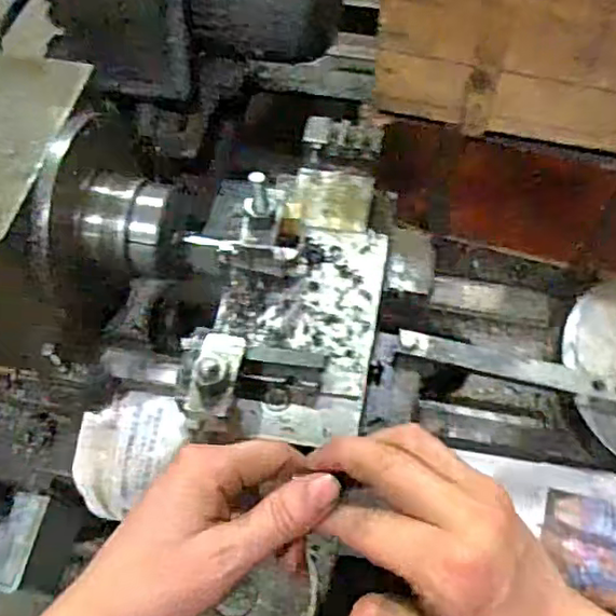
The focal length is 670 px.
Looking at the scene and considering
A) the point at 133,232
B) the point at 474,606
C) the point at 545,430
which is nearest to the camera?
the point at 474,606

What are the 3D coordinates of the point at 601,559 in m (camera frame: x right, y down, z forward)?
(0.251, 0.215, 0.562)

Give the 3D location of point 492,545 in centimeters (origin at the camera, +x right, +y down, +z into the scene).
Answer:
(6.8, 8.8, 24.3)

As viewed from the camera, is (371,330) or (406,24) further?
(406,24)

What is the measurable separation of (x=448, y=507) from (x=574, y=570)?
379 millimetres

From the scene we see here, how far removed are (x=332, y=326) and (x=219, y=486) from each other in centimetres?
21.3

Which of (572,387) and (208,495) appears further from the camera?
(572,387)

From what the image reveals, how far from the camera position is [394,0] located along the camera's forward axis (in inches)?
20.45

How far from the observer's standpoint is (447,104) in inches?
22.96

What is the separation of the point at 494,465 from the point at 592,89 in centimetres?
32.1

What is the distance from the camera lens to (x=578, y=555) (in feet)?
1.839

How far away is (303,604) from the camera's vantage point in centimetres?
40.4

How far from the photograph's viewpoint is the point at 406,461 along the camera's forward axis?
278 mm

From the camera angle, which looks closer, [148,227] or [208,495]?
[208,495]

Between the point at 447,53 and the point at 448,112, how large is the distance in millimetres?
56

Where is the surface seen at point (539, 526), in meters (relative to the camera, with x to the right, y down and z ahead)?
(0.200, 0.189, 0.567)

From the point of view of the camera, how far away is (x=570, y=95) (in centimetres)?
54.7

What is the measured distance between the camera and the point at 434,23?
0.528 m

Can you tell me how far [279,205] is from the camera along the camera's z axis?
1.558ft

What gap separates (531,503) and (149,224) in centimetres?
39.2

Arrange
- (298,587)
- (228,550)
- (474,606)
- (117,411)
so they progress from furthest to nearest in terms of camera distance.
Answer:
(117,411) > (298,587) > (228,550) > (474,606)

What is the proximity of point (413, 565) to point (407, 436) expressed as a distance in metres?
0.059

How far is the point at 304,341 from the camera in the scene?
47.1 centimetres
